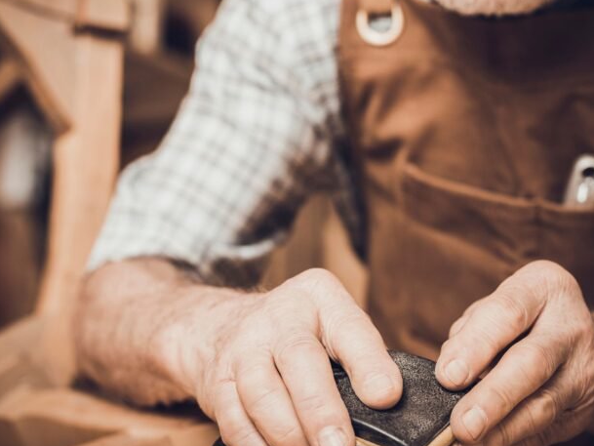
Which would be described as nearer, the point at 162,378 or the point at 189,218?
the point at 162,378

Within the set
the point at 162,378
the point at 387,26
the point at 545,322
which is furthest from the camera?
the point at 387,26

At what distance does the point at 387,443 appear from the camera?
1.33 ft

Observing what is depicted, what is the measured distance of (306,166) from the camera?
34.8 inches

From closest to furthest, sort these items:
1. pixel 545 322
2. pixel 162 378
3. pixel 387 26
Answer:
pixel 545 322 → pixel 162 378 → pixel 387 26

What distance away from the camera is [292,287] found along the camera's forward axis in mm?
501

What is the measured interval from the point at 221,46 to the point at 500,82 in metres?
0.35

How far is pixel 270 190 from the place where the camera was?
0.86 m

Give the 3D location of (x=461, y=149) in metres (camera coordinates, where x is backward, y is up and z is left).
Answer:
(-0.75, 0.08, -0.18)

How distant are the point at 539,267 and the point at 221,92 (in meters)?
0.47

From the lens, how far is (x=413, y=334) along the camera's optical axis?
81 cm

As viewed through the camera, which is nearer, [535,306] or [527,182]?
[535,306]

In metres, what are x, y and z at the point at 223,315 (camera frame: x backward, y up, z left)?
(-0.57, -0.07, 0.06)

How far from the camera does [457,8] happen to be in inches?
28.0

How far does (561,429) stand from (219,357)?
0.26 meters

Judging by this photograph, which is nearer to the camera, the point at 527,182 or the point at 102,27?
the point at 527,182

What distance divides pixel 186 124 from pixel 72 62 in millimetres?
165

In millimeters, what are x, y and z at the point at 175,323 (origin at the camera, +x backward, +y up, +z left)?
(-618, -87, 106)

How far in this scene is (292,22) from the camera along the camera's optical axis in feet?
2.79

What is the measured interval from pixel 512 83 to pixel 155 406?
48 cm

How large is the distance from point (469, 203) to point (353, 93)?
0.59 feet

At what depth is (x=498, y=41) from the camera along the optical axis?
2.39ft

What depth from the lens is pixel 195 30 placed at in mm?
1720
